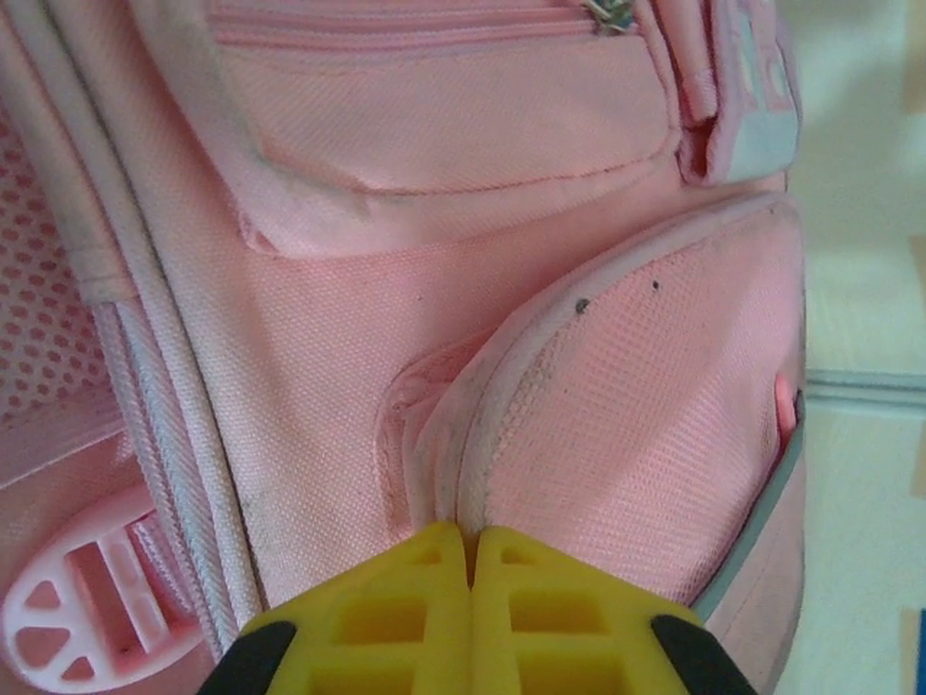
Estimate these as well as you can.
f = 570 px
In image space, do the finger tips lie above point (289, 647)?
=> Yes.
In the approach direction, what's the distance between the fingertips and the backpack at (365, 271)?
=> 1.3 inches.
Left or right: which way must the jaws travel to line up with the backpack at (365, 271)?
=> Left.
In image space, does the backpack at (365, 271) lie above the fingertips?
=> Yes.
